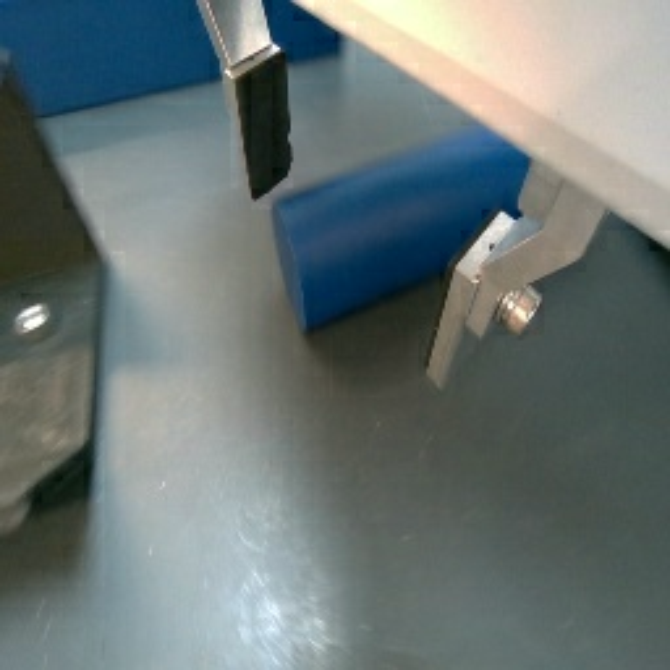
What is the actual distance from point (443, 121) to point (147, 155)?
0.169 metres

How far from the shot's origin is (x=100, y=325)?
0.174 m

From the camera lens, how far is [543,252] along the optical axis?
93 millimetres

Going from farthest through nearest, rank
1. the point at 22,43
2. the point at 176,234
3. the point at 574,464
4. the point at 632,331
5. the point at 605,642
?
the point at 22,43 → the point at 176,234 → the point at 632,331 → the point at 574,464 → the point at 605,642

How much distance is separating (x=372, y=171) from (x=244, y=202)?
78 mm

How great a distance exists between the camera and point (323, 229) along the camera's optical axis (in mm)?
146

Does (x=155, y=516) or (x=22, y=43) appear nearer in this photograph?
(x=155, y=516)

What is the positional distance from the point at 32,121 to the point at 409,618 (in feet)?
0.590

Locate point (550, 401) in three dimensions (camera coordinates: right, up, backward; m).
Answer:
(0.086, -0.019, -0.156)

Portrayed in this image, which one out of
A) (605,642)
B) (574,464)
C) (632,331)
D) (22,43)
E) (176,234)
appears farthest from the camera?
(22,43)

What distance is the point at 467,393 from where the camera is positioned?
0.158 m

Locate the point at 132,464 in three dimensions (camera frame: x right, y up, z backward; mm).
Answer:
(-71, -35, -148)

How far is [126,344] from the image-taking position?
0.171 meters

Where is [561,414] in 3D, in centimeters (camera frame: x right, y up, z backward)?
(8.8, -2.3, -15.3)

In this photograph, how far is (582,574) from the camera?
0.129 m

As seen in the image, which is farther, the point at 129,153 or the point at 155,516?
the point at 129,153

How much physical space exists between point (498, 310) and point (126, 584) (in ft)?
0.427

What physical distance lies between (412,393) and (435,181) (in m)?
0.062

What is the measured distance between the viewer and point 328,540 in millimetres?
135

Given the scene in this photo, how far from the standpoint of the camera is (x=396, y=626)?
0.124 metres

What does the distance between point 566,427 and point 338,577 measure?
0.307 feet

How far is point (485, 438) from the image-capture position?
150mm

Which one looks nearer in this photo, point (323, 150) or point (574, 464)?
point (574, 464)
